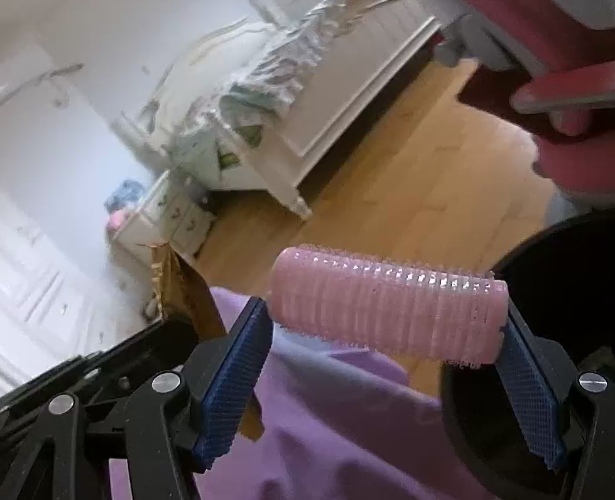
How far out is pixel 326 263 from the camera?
129 mm

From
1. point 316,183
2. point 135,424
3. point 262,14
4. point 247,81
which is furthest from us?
point 262,14

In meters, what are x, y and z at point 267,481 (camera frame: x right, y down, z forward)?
(-0.039, 0.186, 0.272)

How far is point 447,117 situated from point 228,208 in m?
2.028

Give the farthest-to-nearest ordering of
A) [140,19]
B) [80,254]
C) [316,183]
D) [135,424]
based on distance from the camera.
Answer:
[140,19]
[80,254]
[316,183]
[135,424]

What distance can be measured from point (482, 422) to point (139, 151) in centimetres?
367.6

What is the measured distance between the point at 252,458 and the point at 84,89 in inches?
150.57

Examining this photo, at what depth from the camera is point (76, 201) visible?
108.96 inches

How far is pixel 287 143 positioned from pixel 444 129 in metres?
0.743

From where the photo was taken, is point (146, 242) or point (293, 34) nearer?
point (293, 34)

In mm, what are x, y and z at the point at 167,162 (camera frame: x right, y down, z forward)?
(-1350, -789, 3454)

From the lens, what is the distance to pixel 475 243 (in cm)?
102.8

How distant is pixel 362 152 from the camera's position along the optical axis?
1980 millimetres

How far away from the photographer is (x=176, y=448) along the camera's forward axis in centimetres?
7.2

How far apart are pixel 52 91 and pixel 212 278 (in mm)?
2385

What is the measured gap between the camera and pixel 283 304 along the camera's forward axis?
129mm

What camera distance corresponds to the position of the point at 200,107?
3252 millimetres

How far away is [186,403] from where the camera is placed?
84 mm

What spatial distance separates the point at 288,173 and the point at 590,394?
6.012ft

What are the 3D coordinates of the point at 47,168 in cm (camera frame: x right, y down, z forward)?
(-219.0, -58.9, 263.5)

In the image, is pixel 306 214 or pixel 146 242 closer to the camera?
pixel 306 214

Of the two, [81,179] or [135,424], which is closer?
[135,424]

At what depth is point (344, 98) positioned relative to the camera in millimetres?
1939
